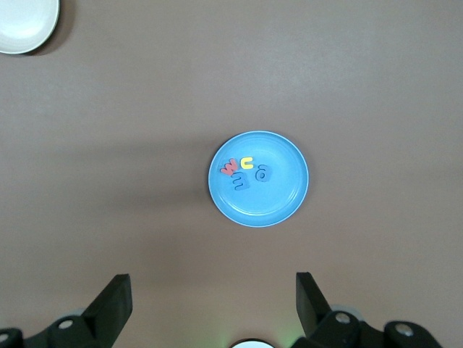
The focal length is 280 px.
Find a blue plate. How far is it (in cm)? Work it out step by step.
Pixel: (257, 170)
Edges: (208, 179), (308, 179)
Apparent size = 308 - 208 = 100 px
Actual size ≈ 19.7 cm
Distance from the camera = focal length * actual size / apparent size = 280 * 19.7 / 100 = 55.2 cm
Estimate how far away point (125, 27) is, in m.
0.51
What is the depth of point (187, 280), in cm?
64.3
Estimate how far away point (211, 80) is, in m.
0.53
